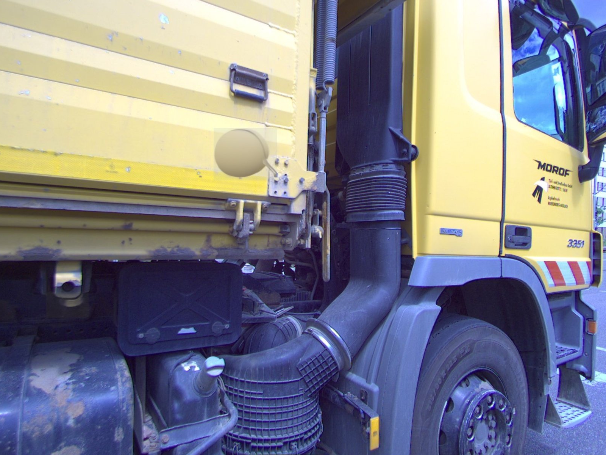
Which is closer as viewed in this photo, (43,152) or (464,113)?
(43,152)

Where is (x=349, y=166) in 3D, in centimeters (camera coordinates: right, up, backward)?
(22, 28, -178)

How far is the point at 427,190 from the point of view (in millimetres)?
1515

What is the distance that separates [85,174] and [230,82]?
55cm

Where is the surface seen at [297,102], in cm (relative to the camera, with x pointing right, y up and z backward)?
(-2, 39, -123)

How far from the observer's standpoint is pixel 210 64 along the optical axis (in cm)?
108

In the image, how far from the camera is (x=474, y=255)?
1.75 meters

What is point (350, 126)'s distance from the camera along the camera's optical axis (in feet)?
6.46

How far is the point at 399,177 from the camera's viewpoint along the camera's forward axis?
5.20 feet

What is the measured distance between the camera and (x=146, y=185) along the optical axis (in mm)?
1290

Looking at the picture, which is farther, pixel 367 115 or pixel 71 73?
pixel 367 115

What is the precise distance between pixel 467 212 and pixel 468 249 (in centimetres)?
15

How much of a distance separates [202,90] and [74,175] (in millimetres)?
493

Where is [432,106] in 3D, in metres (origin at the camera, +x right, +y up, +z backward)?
(0.58, 0.52, -1.70)

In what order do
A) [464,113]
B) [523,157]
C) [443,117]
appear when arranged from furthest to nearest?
[523,157]
[464,113]
[443,117]

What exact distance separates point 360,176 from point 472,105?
54cm

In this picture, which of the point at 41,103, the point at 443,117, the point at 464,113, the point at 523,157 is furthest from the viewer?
the point at 523,157

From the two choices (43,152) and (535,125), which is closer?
(43,152)

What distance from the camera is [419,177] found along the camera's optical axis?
67.9 inches

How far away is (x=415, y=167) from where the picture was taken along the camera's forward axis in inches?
66.4

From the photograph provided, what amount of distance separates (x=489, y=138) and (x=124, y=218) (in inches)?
63.1

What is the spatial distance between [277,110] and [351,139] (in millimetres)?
662

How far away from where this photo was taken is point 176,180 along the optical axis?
4.49ft
